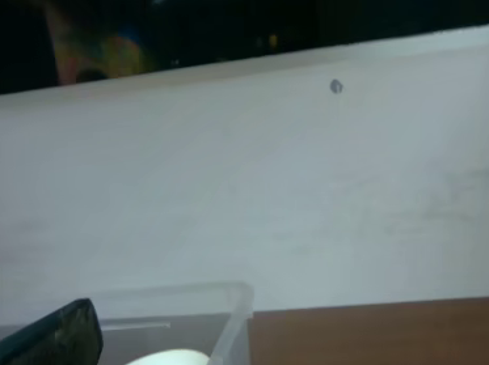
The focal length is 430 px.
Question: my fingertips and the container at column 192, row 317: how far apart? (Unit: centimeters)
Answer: About 40 centimetres from the container.

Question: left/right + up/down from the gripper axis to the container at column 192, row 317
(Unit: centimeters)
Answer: You'd move 12 centimetres to the left and 26 centimetres down.

